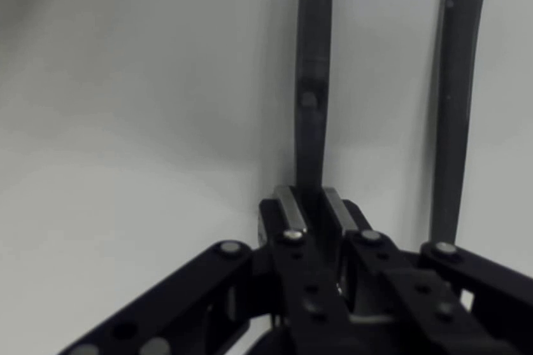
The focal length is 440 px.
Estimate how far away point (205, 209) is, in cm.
16.4
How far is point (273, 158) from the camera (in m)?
0.164
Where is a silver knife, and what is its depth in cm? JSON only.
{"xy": [315, 30], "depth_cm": 14.9}
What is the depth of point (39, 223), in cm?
15.7
